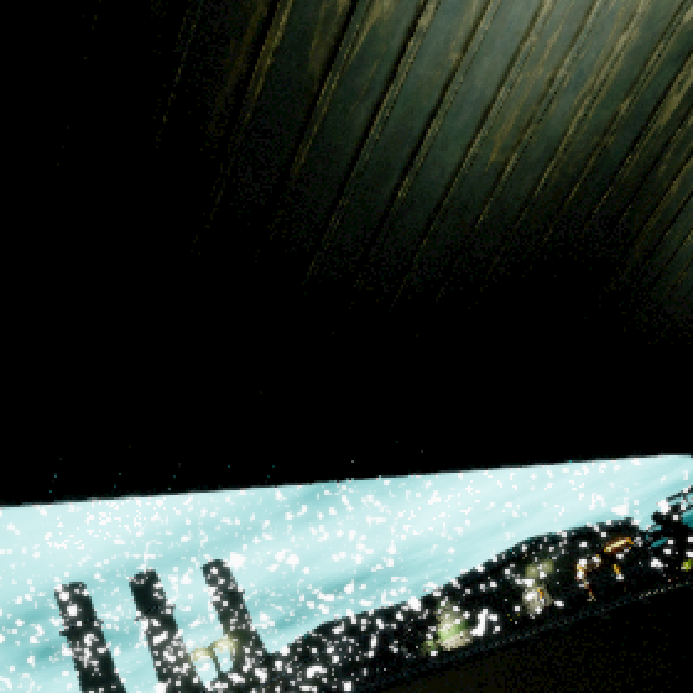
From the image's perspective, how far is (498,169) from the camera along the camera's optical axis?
6137 mm

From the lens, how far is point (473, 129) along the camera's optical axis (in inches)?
226

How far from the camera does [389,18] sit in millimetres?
4822

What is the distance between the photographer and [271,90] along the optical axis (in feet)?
14.9

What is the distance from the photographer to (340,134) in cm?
501

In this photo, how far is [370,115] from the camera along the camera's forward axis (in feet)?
16.7

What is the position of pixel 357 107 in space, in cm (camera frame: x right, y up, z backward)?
(3, 130, -499)

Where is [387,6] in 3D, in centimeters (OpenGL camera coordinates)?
(18, 174, -477)

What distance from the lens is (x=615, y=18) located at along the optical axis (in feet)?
19.9

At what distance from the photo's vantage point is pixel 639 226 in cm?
792

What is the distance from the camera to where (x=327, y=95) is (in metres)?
4.81
